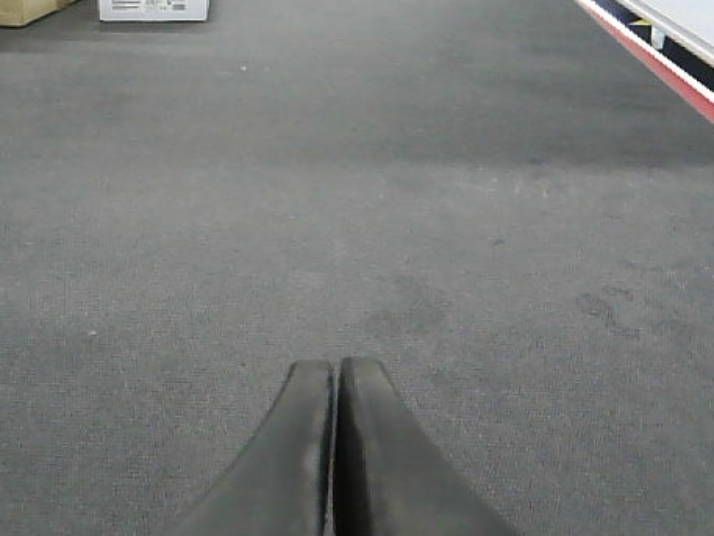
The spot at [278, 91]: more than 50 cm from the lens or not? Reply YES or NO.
YES
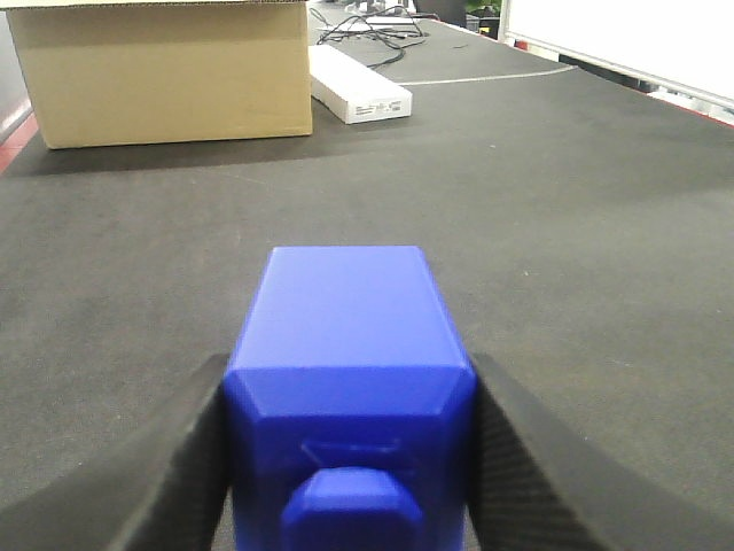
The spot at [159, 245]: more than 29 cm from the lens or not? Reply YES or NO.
YES
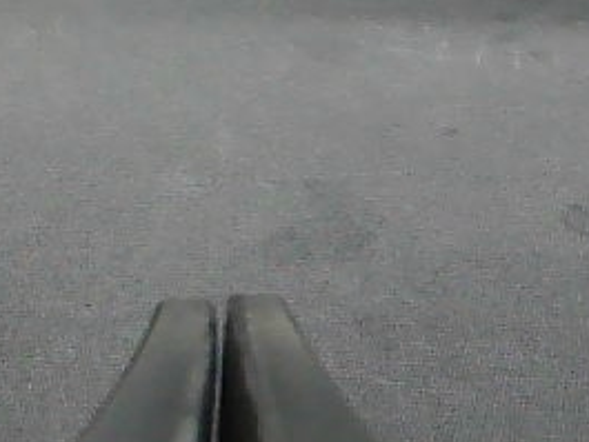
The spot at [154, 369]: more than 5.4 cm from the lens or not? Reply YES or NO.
YES
